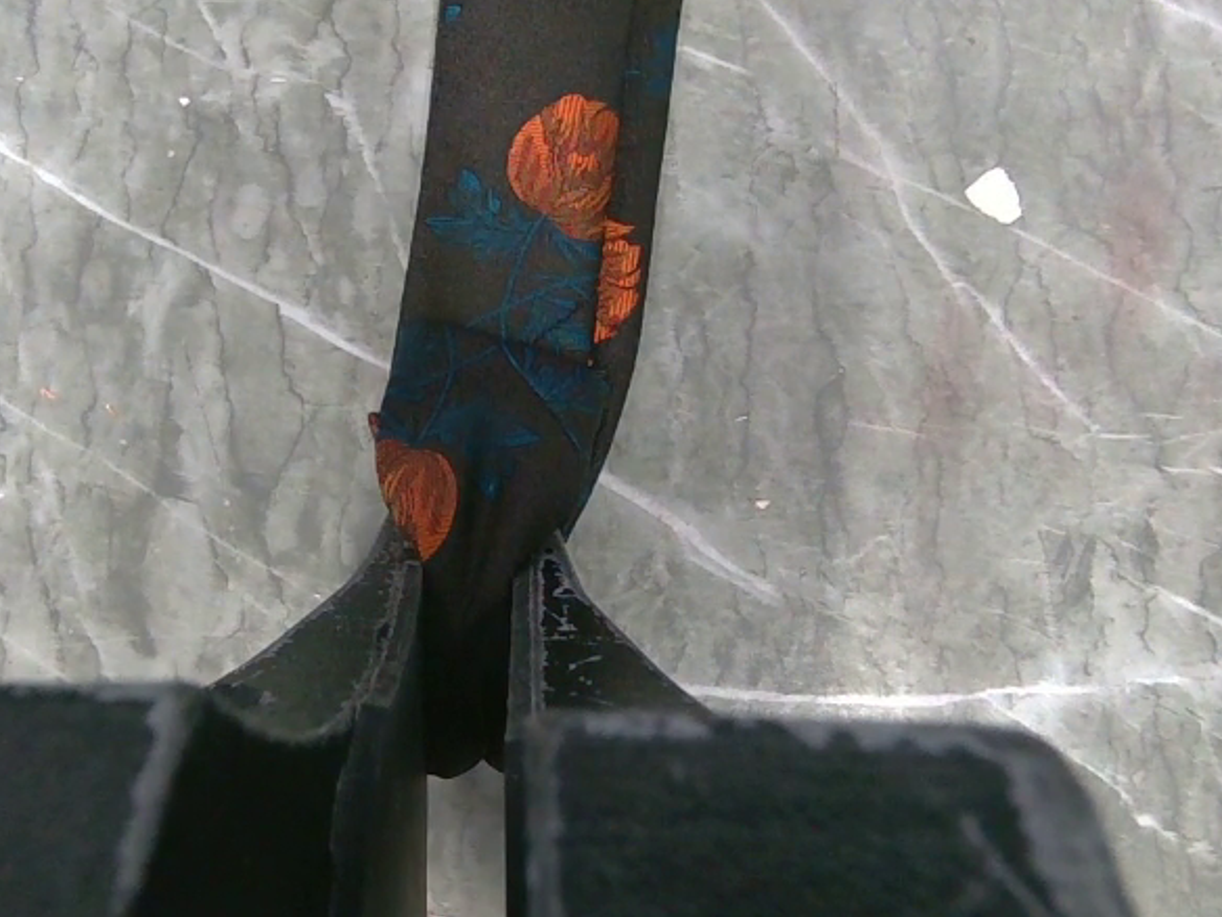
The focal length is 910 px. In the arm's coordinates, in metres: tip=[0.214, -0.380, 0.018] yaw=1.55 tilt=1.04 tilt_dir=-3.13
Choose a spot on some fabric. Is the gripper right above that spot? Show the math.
Fabric: pixel (492, 421)
Where the gripper would land: (492, 536)
Gap right in the picture ~ 0.002 m
Gap up in the picture ~ 0.017 m
Picture right, in the arm's axes = (cos(yaw), sin(yaw)) = (cos(1.55), sin(1.55)) = (0.021, 1.000)
Picture up, in the arm's axes = (-sin(yaw), cos(yaw)) = (-1.000, 0.021)
Move = gap right * picture right + gap up * picture up = 0.002 * (0.021, 1.000) + 0.017 * (-1.000, 0.021) = (-0.017, 0.002) m
Target = tip + move = (0.214, -0.380) + (-0.017, 0.002) = (0.197, -0.378) m
Distance to move = sqrt((-0.017)**2 + 0.002**2) = 0.017 m
Lined up (within 0.02 m)? 0.017 < 0.02, so yes
